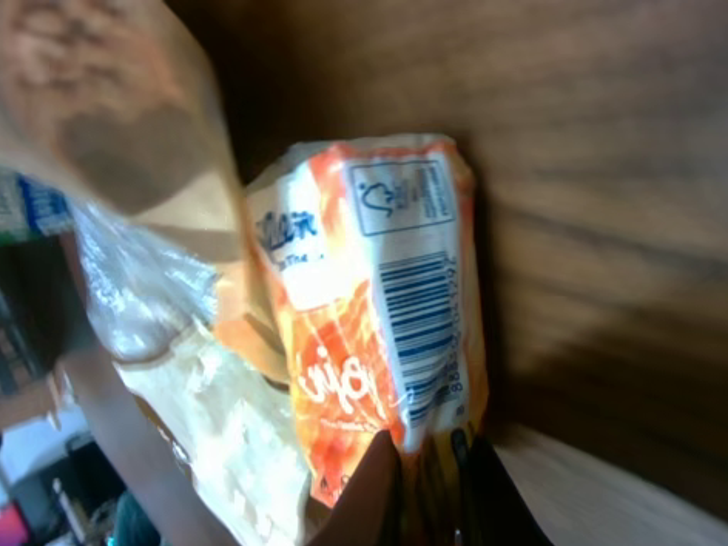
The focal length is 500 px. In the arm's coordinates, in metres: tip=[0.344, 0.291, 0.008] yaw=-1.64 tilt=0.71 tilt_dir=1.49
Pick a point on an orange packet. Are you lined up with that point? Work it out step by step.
Orange packet: pixel (360, 205)
Spot straight below the gripper: (494, 412)
Offset right in the image ≈ -0.010 m
Offset up in the image ≈ 0.049 m
Image right, in the arm's axes = (cos(yaw), sin(yaw)) = (cos(-1.64), sin(-1.64)) = (-0.069, -0.998)
Image up, in the arm's axes = (-sin(yaw), cos(yaw)) = (0.998, -0.069)
Move = offset right · image right + offset up · image up = -0.010 · (-0.069, -0.998) + 0.049 · (0.998, -0.069) = (0.050, 0.007) m
New position = tip + move = (0.344, 0.291) + (0.050, 0.007) = (0.394, 0.298) m
Distance to move = √(0.050² + 0.007²) = 0.050 m
Lined up (within 0.02 m)? 0.050 ≥ 0.02, so no
